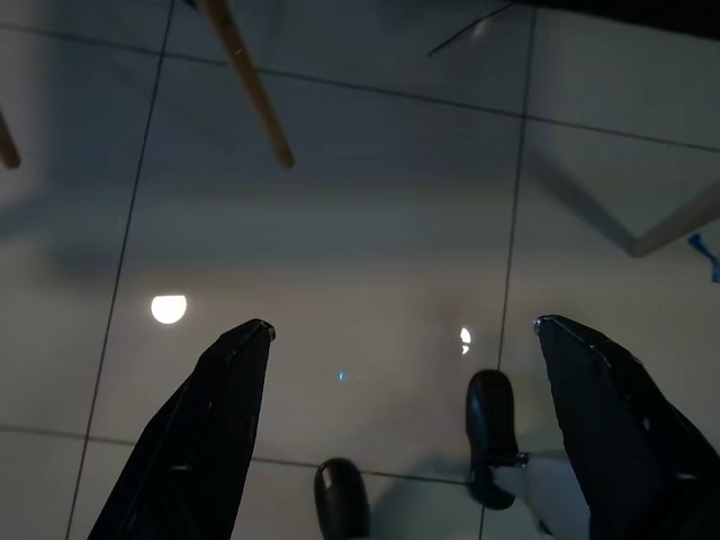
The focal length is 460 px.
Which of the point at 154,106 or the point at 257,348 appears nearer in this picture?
the point at 257,348

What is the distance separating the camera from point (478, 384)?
0.692 meters

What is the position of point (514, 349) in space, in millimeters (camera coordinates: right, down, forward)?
(240, 129, 722)

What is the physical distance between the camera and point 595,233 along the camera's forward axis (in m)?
0.753

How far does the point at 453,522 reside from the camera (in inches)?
27.08

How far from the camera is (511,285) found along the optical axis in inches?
28.85

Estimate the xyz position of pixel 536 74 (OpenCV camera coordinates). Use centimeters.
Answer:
(30.5, -34.0, 80.0)

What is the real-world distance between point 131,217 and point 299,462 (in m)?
0.464

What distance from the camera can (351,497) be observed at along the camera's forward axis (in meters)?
0.651

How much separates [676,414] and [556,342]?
31 millimetres

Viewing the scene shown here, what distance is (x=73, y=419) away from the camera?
675 millimetres

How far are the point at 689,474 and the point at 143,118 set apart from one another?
2.750ft

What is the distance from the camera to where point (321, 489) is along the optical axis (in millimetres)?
660

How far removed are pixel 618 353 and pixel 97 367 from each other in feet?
2.498

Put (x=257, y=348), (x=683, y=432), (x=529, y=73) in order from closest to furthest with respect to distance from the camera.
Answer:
(x=683, y=432) < (x=257, y=348) < (x=529, y=73)

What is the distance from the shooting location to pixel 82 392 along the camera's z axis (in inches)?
26.78

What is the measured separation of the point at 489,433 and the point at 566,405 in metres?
0.625

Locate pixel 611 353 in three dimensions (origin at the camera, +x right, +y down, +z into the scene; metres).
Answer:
(0.047, 0.016, 0.086)

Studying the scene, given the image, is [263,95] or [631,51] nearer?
[263,95]

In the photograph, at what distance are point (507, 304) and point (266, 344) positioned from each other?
67.0 centimetres

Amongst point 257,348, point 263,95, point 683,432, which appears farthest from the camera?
point 263,95

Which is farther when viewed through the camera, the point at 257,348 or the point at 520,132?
the point at 520,132

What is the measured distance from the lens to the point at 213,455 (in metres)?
0.075
